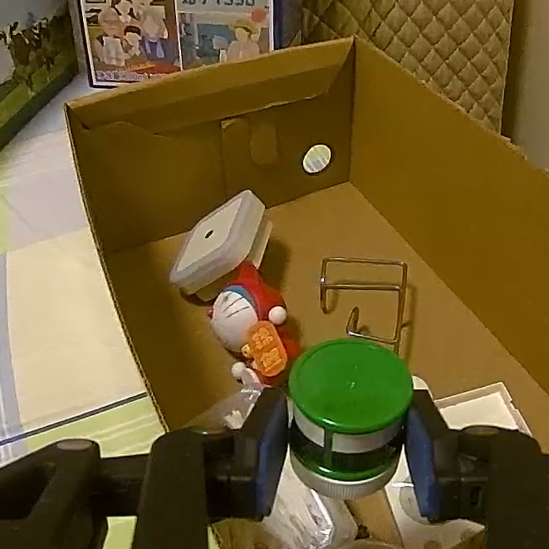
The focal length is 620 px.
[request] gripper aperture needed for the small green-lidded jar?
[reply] 1.0 in
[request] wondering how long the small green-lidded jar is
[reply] 1.6 in
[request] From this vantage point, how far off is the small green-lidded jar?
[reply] 5.6 in
